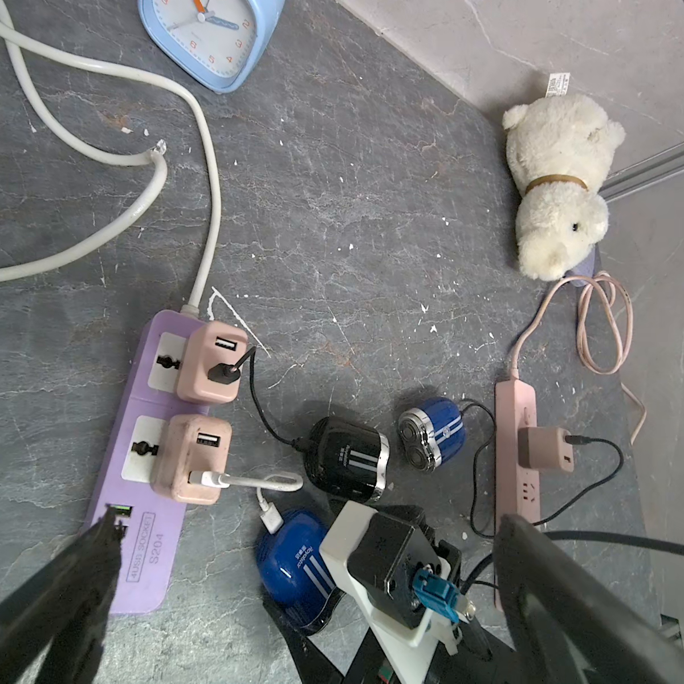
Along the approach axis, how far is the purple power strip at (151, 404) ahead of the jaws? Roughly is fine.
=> 12 cm
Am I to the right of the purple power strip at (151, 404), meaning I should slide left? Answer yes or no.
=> Yes
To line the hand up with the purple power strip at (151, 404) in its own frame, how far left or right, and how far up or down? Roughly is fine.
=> Left: 9 cm, down: 5 cm
